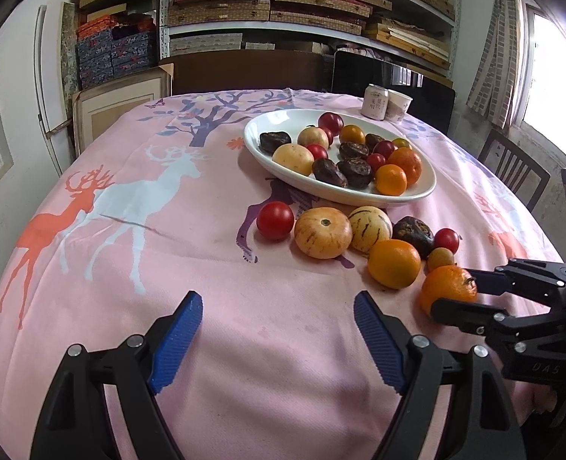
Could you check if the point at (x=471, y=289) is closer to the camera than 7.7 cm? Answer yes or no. no
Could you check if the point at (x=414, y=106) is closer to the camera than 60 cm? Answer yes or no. no
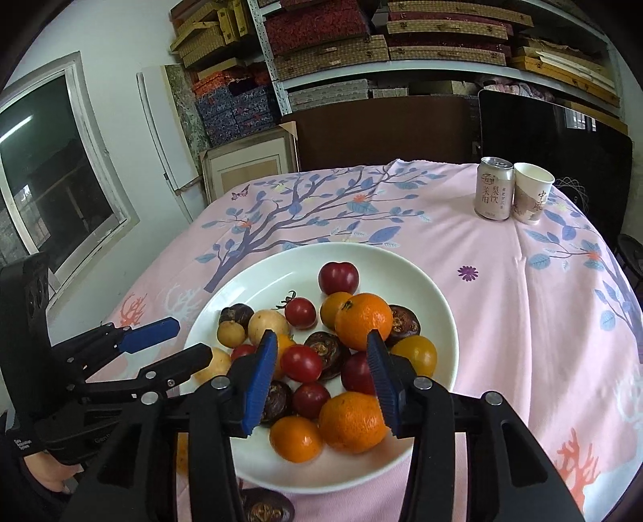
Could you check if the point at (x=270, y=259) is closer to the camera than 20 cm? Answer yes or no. no
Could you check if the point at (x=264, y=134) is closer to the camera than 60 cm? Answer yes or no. no
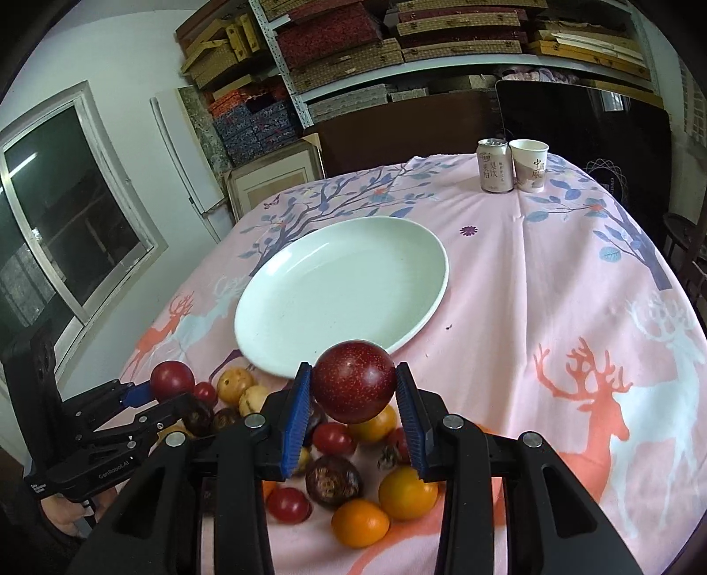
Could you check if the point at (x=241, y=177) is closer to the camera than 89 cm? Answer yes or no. no
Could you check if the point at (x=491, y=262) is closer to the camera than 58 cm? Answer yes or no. yes
